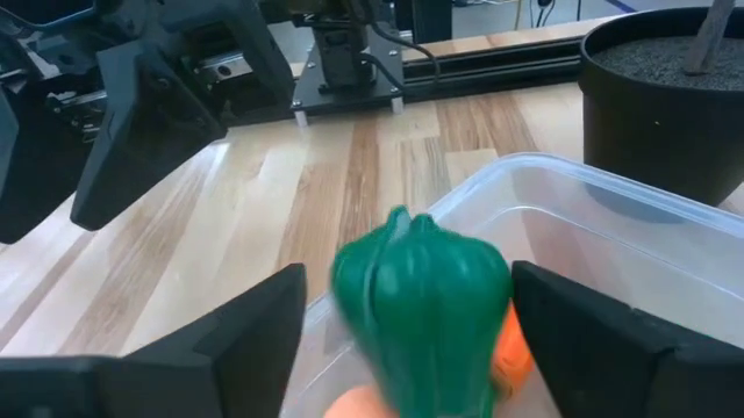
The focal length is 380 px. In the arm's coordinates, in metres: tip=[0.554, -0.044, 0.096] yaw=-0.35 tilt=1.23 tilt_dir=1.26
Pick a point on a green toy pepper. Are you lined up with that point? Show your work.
Green toy pepper: at (422, 280)
Where the gripper would land if lowered straight down: (409, 275)
Offset right in the picture ≈ 0.003 m
Offset up in the picture ≈ -0.015 m
Picture right, in the arm's axes = (cos(yaw), sin(yaw)) = (cos(-0.35), sin(-0.35)) = (0.939, -0.343)
Picture up, in the arm's axes = (-sin(yaw), cos(yaw)) = (0.343, 0.939)
Move = offset right · picture right + offset up · picture up = 0.003 · (0.939, -0.343) + (-0.015) · (0.343, 0.939) = (-0.002, -0.015) m
New position = tip + move = (0.554, -0.044) + (-0.002, -0.015) = (0.552, -0.059) m
Distance to move = √((-0.002)² + (-0.015)²) = 0.015 m
Lined up (within 0.02 m)? 0.015 < 0.02, so yes
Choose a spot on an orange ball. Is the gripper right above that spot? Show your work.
Orange ball: at (360, 401)
Where the gripper would land if lowered straight down: (409, 275)
Offset right in the picture ≈ -0.018 m
Offset up in the picture ≈ -0.020 m
Picture right, in the arm's axes = (cos(yaw), sin(yaw)) = (cos(-0.35), sin(-0.35)) = (0.939, -0.343)
Picture up, in the arm's axes = (-sin(yaw), cos(yaw)) = (0.343, 0.939)
Move = offset right · picture right + offset up · picture up = -0.018 · (0.939, -0.343) + (-0.020) · (0.343, 0.939) = (-0.024, -0.013) m
New position = tip + move = (0.554, -0.044) + (-0.024, -0.013) = (0.530, -0.057) m
Distance to move = √((-0.024)² + (-0.013)²) = 0.027 m
Lined up (within 0.02 m)? 0.027 ≥ 0.02, so no
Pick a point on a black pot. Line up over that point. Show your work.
Black pot: at (663, 129)
Where the gripper would land if lowered straight down: (409, 275)
Offset right in the picture ≈ 0.137 m
Offset up in the picture ≈ 0.103 m
Picture right, in the arm's axes = (cos(yaw), sin(yaw)) = (cos(-0.35), sin(-0.35)) = (0.939, -0.343)
Picture up, in the arm's axes = (-sin(yaw), cos(yaw)) = (0.343, 0.939)
Move = offset right · picture right + offset up · picture up = 0.137 · (0.939, -0.343) + 0.103 · (0.343, 0.939) = (0.164, 0.050) m
New position = tip + move = (0.554, -0.044) + (0.164, 0.050) = (0.718, 0.006) m
Distance to move = √(0.164² + 0.050²) = 0.171 m
Lined up before the move (within 0.02 m)? 0.171 ≥ 0.02, so no
